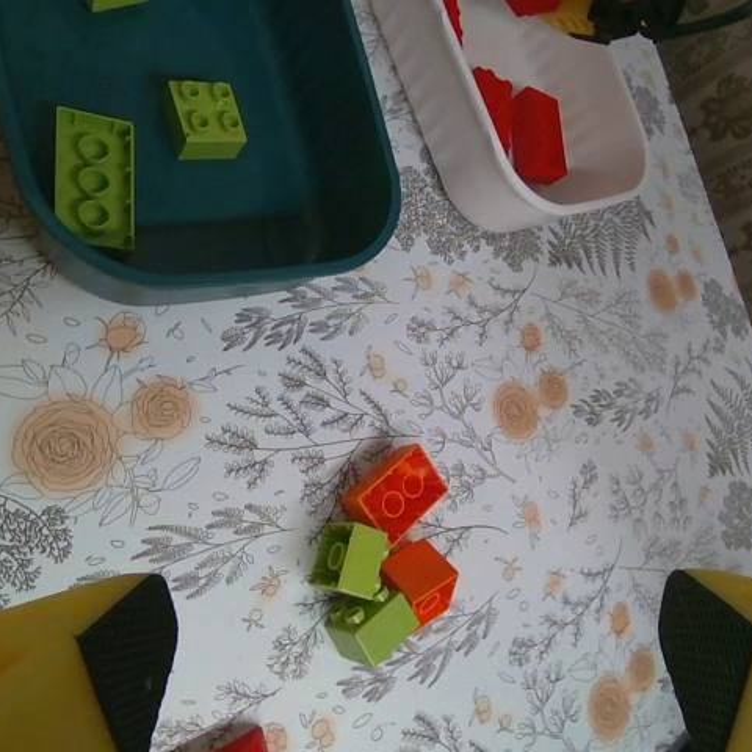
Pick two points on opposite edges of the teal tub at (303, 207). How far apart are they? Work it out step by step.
Real size ≈ 16.1 cm
Edge pixels: (10, 152), (390, 152)
Size in pixels = 390 − 10 = 380 px
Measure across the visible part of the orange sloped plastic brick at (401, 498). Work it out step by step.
Real size ≈ 3.5 cm
Edge pixels: (374, 471), (421, 517)
Size in pixels = √((421 − 374)² + (517 − 471)²) = 66 px
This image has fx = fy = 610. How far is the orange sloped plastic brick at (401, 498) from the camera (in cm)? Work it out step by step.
Depth = focal length × real size / size in pixels = 610 × 3.5 / 66 = 32.3 cm
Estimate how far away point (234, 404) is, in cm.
29.9
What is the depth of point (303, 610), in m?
0.297
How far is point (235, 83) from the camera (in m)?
0.333
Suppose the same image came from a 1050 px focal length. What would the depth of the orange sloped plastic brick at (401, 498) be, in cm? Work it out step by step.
Depth = focal length × real size / size in pixels = 1050 × 3.5 / 66 = 55.7 cm
